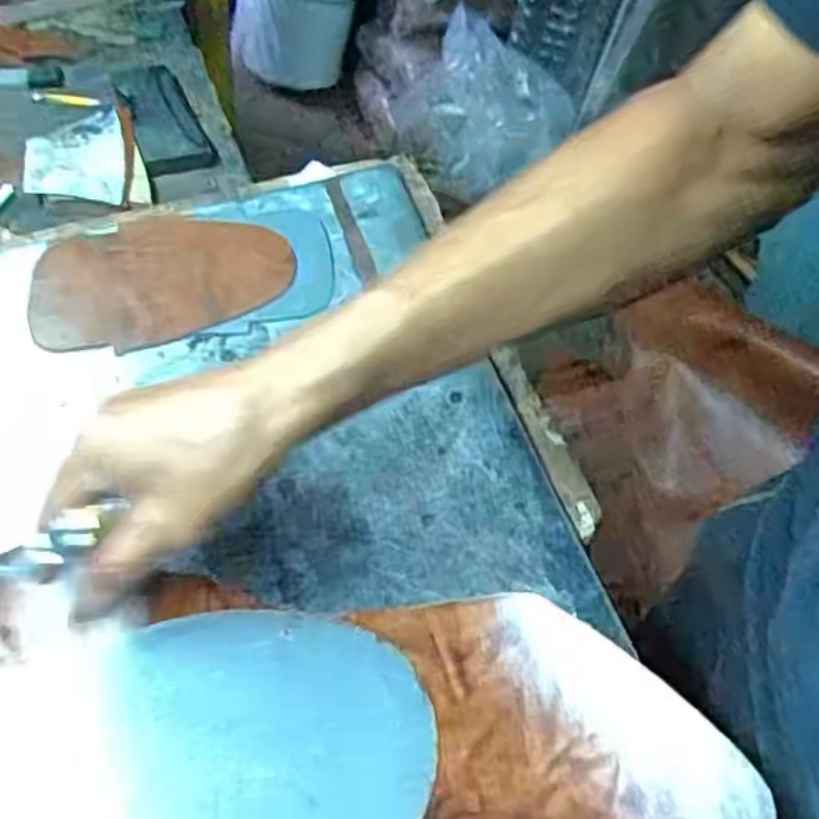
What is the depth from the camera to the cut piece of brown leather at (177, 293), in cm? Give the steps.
Opposite edges: (27, 315), (289, 241)
True span across the view: about 17.4 cm
Span in pixels = sqrt((289 - 27)^2 + (315 - 241)^2) = 272 px
Focal length: about 870 px
Distance from the camera = focal length * true span / span in pixels = 870 * 17.4 / 272 = 55.7 cm
